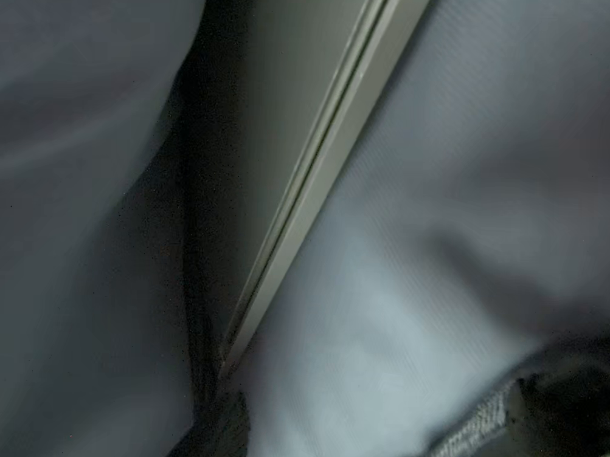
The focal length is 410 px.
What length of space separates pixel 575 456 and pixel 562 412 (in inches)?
0.86

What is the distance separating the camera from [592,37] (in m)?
0.063

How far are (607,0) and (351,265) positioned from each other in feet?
0.311

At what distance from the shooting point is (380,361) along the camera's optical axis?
134 mm

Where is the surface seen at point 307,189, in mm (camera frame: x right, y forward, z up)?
(2, 129, 12)

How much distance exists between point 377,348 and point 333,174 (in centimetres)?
5.4

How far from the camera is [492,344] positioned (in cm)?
9.8

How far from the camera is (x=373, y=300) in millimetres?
128

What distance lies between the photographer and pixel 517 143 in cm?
8.0

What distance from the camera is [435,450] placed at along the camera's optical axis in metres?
0.131

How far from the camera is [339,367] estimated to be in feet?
0.506

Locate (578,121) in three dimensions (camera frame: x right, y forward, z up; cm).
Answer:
(5.3, 7.0, 1.9)

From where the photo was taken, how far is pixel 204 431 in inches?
3.78

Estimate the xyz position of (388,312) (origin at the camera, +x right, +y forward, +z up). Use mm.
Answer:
(26, 123, -23)

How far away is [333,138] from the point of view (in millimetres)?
113
